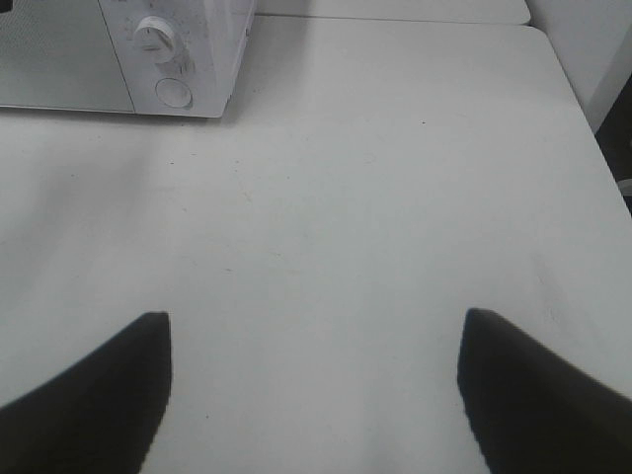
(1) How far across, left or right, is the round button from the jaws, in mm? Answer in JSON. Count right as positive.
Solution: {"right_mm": -135}
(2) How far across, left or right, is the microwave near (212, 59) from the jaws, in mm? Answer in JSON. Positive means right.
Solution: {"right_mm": -89}
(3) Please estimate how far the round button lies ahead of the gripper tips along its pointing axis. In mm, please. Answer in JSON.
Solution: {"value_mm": 413}
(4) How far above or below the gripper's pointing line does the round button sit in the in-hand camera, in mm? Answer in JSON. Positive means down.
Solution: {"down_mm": -14}
